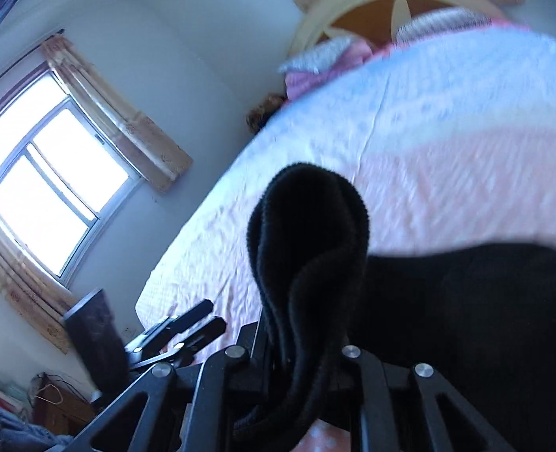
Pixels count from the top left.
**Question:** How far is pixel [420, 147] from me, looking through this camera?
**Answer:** Around 28.3 cm

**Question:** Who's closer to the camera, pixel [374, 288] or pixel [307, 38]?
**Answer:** Pixel [374, 288]

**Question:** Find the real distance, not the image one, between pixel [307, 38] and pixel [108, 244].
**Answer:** Around 196.1 cm

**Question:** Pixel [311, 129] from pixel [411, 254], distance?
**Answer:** Around 54.3 cm

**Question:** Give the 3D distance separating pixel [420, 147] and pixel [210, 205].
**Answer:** Around 64.7 cm

